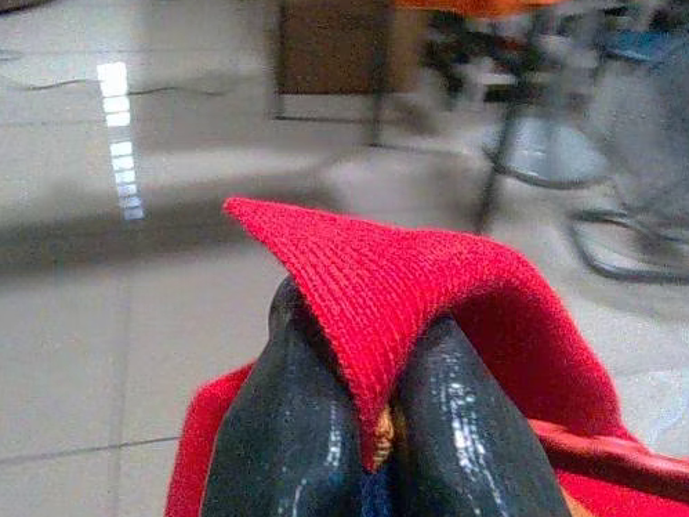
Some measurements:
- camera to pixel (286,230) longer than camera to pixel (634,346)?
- No
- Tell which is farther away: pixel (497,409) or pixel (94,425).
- Pixel (94,425)
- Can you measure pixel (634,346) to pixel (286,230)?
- 45.6 inches
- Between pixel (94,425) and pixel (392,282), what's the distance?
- 35.3 inches
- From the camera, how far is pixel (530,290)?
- 3.6 inches
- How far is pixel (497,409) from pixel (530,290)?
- 1.3 inches
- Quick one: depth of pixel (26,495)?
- 29.8 inches
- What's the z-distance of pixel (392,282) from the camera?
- 2.6 inches
